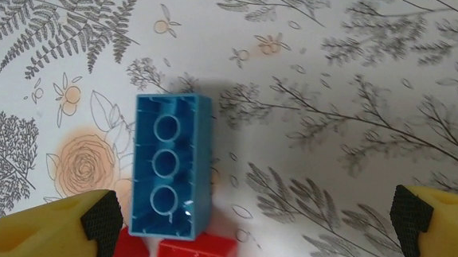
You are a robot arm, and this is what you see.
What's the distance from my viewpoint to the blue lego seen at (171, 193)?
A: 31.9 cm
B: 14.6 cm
B
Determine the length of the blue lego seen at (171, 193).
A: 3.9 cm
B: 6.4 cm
B
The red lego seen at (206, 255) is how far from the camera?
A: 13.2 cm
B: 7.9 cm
A
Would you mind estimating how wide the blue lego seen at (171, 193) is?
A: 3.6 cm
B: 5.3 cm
A
